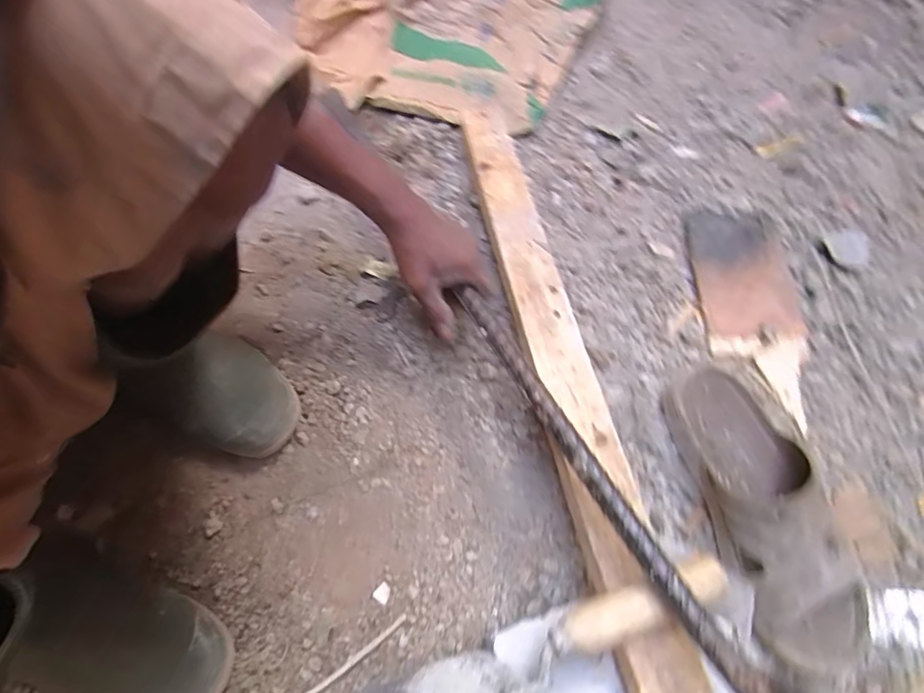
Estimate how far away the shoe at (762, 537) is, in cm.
47.6
